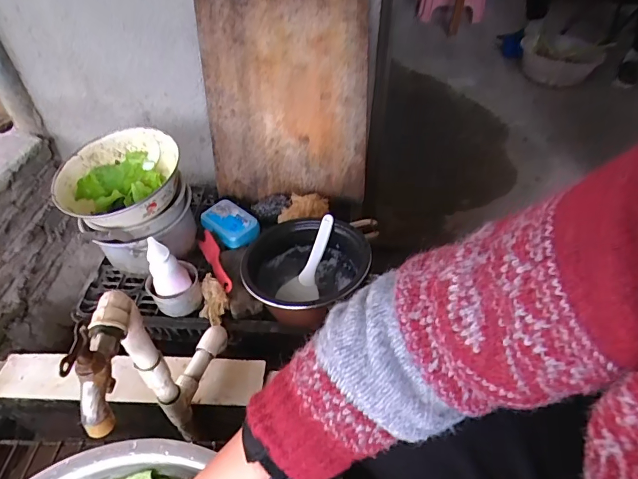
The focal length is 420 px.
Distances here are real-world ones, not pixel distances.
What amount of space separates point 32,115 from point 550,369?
106.9 centimetres

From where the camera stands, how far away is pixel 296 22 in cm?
72.7

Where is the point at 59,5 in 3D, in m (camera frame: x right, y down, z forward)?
(-0.457, -0.412, 0.749)

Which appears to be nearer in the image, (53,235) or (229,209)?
(229,209)

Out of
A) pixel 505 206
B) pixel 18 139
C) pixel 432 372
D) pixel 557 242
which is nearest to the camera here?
pixel 557 242

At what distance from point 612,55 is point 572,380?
85.68 inches

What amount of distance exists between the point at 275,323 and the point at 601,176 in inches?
21.87

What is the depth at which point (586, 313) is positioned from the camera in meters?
0.201

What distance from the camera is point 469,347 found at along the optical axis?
0.828 ft

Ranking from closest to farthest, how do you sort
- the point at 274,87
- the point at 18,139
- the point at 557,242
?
1. the point at 557,242
2. the point at 274,87
3. the point at 18,139

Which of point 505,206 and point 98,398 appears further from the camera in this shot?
point 505,206

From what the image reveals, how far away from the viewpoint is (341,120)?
860mm

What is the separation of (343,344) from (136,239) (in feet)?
1.665

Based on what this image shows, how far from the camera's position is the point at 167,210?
2.342 ft

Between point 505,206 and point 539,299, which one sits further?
point 505,206

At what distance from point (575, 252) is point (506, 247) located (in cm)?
4.3

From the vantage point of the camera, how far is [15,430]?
0.682 metres

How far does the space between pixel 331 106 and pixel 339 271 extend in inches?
13.20

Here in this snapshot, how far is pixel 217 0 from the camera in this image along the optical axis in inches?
27.42

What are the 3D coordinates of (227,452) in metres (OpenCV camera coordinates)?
(-0.077, 0.179, 0.358)

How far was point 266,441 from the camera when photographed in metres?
0.318

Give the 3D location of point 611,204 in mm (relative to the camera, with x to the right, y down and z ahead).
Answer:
(132, -16, 192)

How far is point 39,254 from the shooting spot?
96.3 cm
